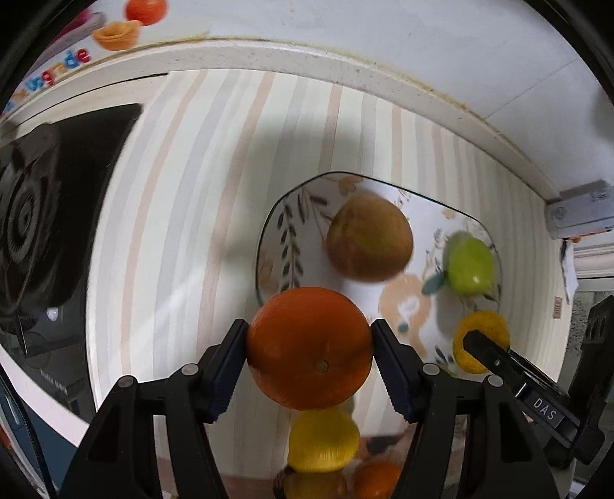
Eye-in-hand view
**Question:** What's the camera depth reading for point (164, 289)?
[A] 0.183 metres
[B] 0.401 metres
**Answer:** A

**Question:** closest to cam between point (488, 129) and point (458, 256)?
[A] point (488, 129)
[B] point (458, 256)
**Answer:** B

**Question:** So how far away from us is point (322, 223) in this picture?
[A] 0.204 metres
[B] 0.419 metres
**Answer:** A

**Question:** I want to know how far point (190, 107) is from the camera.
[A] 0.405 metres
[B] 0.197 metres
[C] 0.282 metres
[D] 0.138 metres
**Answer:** B

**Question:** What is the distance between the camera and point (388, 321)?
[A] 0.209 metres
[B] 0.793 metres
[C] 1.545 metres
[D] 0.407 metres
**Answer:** A

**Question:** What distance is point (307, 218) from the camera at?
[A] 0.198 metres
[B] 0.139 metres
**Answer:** A

